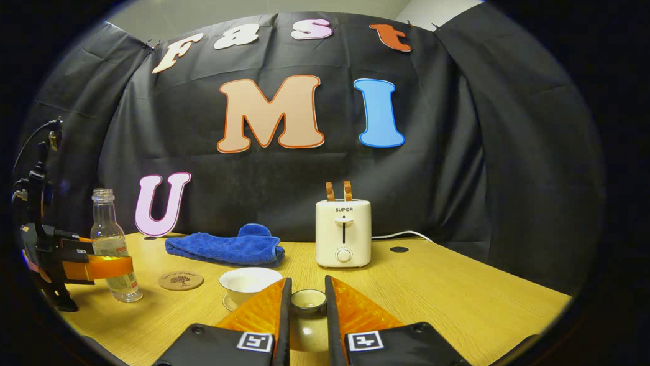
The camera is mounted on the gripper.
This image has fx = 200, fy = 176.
The photo places the white toaster at pixel (343, 232) at a depth of 16 in.
From where the picture was taken, the spot at (170, 119) is about 25 in away.
The wooden table at pixel (459, 300) is farther from the camera than the teacup lid at pixel (308, 301) by 4 in.
In this image, the folded blue towel at pixel (229, 248) is behind the round coaster at pixel (180, 280) by roughly 7 in.
